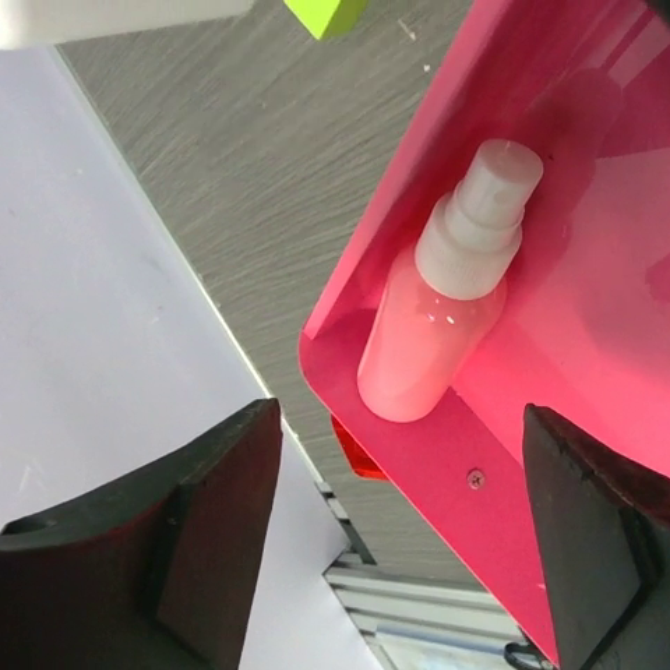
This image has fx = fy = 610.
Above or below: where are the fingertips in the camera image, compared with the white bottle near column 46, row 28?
The fingertips appear below the white bottle near column 46, row 28 in the camera image.

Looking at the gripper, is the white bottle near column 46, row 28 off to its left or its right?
The answer is left.

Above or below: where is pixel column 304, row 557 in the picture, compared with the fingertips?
In the picture, pixel column 304, row 557 is below the fingertips.

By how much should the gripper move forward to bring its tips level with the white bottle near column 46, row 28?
About 145 mm, forward only.

